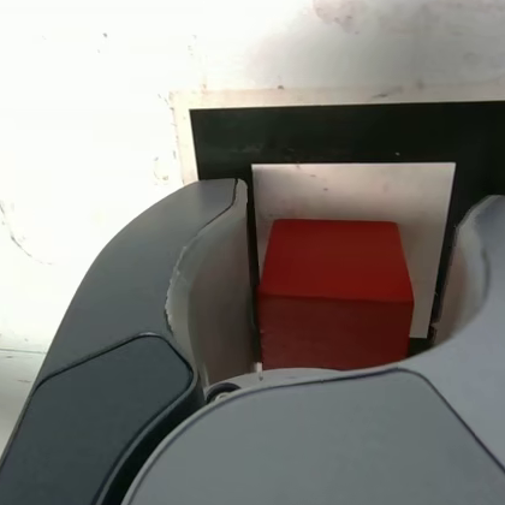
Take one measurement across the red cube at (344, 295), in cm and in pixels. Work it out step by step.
True size ≈ 3.9 cm
Edges: (257, 295), (411, 295)
Apparent size = 411 - 257 = 154 px
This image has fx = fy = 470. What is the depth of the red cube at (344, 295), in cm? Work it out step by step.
Depth = focal length × true size / apparent size = 470 × 3.9 / 154 = 11.9 cm
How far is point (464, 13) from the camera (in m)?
0.12
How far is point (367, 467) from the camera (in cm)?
5.1
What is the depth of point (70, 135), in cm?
15.4
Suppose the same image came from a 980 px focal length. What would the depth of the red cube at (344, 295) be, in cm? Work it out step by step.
Depth = focal length × true size / apparent size = 980 × 3.9 / 154 = 24.8 cm
